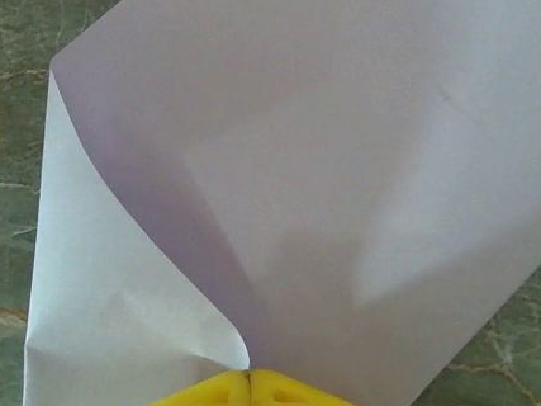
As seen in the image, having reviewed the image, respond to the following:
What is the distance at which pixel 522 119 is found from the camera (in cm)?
9.6

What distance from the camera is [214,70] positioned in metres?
0.107

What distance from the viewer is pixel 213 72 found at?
10.6 cm

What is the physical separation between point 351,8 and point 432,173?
0.127 ft

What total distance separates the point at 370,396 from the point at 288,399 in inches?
0.74

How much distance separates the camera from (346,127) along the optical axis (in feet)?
0.329

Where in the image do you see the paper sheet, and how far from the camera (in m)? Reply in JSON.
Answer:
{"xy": [375, 126], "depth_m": 0.100}

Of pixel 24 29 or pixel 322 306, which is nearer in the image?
pixel 322 306

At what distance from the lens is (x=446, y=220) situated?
0.095 m

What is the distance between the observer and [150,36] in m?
0.110

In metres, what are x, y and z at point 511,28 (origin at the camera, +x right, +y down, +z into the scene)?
(0.047, -0.034, 0.099)

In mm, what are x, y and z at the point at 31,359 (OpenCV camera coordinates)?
(-50, 33, 101)

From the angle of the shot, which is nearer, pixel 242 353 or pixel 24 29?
pixel 242 353

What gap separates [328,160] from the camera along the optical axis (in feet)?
0.327

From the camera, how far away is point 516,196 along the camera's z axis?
9.4cm

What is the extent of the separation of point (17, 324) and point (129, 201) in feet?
0.119
